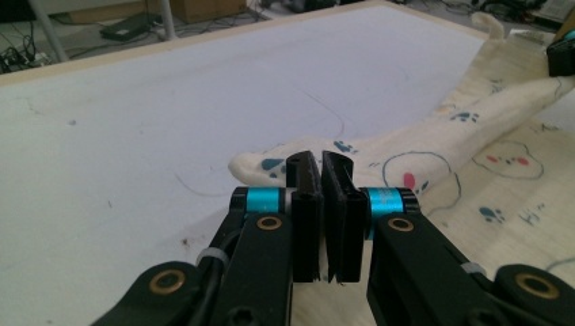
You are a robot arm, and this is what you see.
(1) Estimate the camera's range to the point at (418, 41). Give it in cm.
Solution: 41.1 cm.
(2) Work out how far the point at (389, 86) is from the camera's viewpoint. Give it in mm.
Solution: 310 mm.
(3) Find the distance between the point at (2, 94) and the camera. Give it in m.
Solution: 0.259 m.
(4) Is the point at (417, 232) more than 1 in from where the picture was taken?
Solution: Yes.
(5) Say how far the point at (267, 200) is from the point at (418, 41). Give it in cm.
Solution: 41.8 cm.
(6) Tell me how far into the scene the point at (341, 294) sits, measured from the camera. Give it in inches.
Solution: 5.9 in.
